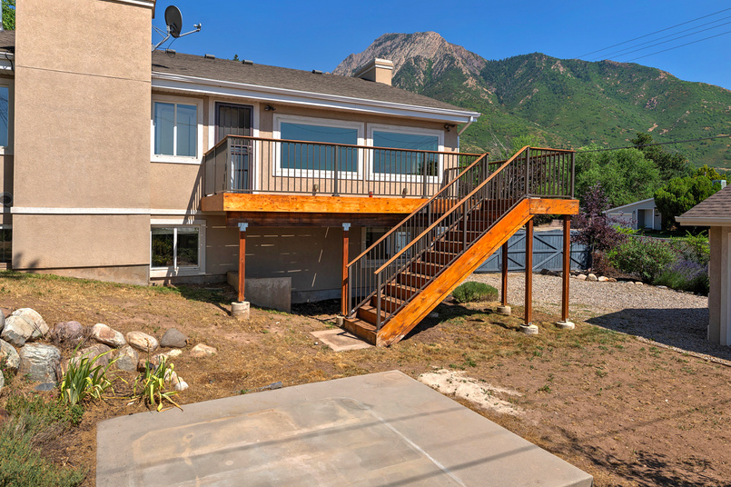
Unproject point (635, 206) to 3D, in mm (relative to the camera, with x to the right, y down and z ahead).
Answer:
(25414, -3519, 44908)

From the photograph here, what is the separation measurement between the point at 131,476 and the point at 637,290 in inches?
661

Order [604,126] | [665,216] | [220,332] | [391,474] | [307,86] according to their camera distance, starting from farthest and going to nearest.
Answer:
[604,126], [665,216], [307,86], [220,332], [391,474]

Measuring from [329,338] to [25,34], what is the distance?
8.81m

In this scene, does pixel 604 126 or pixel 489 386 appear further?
pixel 604 126

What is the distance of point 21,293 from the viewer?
298 inches

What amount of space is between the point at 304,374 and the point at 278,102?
7.52 metres

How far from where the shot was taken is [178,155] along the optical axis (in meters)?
11.3

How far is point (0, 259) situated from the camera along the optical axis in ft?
32.9

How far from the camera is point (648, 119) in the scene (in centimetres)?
7623

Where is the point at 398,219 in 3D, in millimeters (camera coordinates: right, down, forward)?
(781, -592, 11413)

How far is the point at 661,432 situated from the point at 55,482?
6042mm

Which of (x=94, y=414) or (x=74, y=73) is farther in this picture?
(x=74, y=73)

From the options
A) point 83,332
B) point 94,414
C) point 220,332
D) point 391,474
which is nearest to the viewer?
point 391,474

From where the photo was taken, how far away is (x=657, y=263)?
1794 cm

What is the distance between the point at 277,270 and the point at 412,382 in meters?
6.69

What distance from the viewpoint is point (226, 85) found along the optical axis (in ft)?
36.6

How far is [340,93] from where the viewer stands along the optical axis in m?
13.3

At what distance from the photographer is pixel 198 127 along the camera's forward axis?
37.3 feet

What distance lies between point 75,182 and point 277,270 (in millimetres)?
5003

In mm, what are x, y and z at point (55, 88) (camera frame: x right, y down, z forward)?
(-6563, -3286, 9845)

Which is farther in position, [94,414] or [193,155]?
[193,155]

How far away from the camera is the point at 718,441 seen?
532 cm
